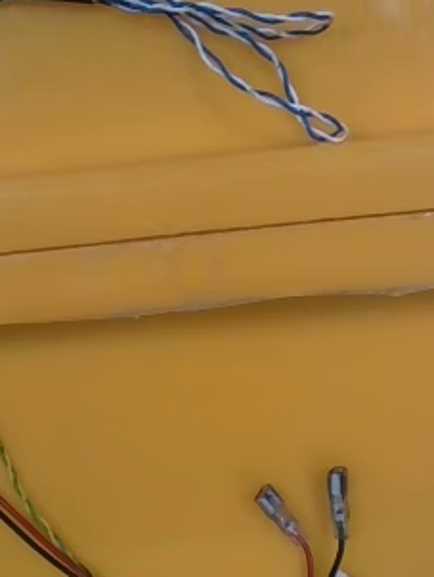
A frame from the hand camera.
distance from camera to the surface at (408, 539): 24 cm
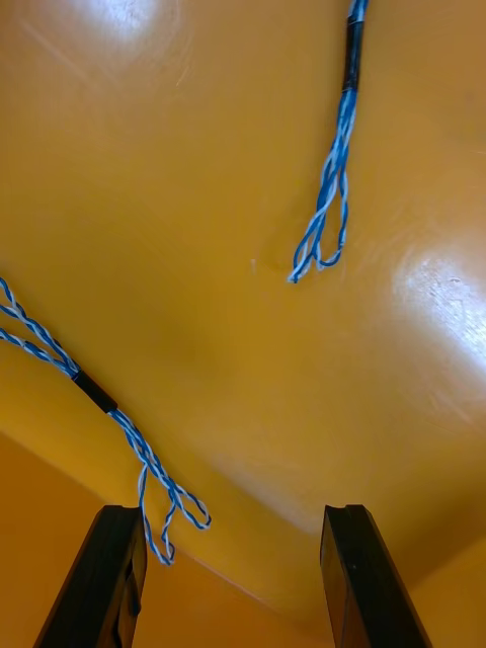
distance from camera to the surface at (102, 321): 15 cm
